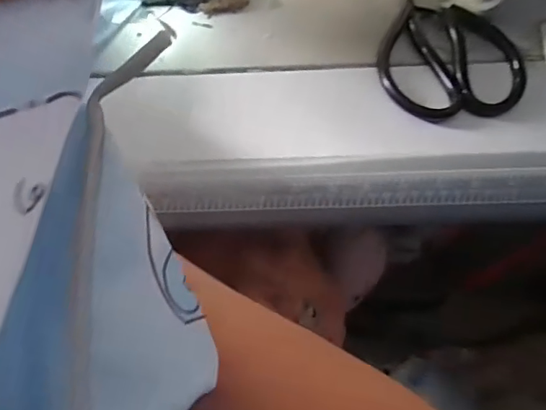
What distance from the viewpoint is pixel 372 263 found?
58.6 cm

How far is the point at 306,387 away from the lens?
28.7cm

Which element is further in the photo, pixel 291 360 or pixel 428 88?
pixel 428 88

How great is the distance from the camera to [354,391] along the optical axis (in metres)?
0.289

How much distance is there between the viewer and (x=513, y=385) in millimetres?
968

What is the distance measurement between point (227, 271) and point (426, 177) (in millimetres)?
207

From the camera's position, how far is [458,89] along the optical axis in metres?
0.414

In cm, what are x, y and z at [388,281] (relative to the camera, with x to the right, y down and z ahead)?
(24.3, 16.8, 118.0)

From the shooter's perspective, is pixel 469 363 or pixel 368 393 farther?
pixel 469 363

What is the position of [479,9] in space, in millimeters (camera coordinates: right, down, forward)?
(156, -152, 431)

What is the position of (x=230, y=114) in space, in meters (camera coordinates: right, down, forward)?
(-0.032, -0.066, 0.373)

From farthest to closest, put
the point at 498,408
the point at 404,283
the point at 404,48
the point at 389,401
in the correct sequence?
the point at 404,283 → the point at 498,408 → the point at 404,48 → the point at 389,401

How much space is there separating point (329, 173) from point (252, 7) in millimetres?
164

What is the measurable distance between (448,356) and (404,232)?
0.359 meters

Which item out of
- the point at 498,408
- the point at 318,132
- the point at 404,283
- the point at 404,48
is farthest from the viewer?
the point at 404,283

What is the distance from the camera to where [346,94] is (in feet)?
1.337

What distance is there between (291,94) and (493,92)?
0.485 feet

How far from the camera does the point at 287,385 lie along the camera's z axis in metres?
0.287

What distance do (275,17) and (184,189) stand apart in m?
0.172

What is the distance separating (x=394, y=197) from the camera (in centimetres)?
38.7

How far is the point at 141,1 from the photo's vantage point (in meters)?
0.417

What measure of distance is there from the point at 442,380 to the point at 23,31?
2.860 feet
